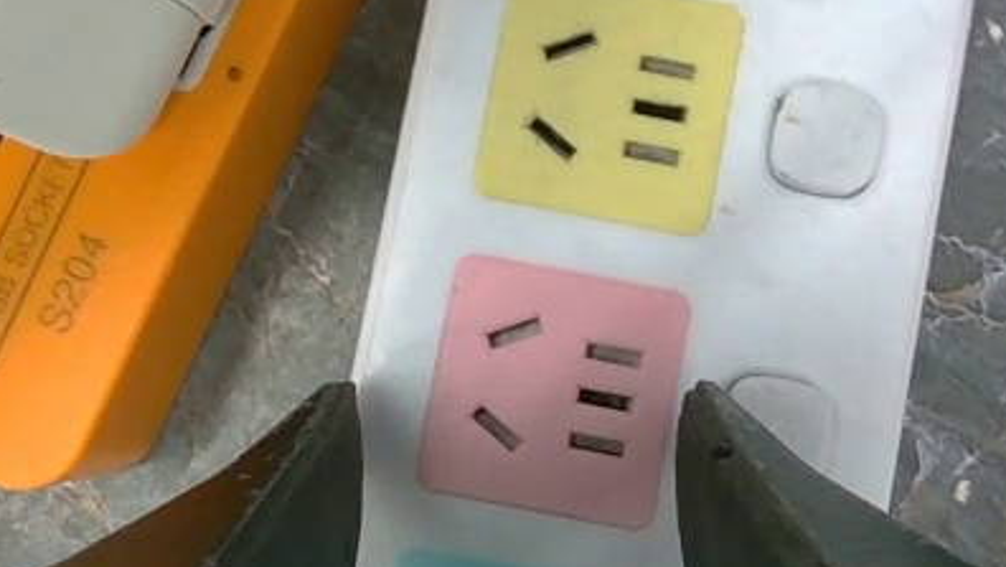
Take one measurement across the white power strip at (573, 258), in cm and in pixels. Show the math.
Real size ~ 7.6 cm
Edge pixels: (384, 227), (915, 316)
Size in the image = sqrt((915 - 384)**2 + (316 - 227)**2) = 538 px
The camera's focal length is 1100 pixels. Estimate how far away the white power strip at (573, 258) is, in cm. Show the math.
Depth = focal length * real size / size in the image = 1100 * 7.6 / 538 = 15.5 cm
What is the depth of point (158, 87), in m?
0.145
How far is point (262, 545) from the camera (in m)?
0.091
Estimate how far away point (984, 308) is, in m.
0.184
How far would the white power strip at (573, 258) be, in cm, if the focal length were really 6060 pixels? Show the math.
Depth = focal length * real size / size in the image = 6060 * 7.6 / 538 = 85.6 cm
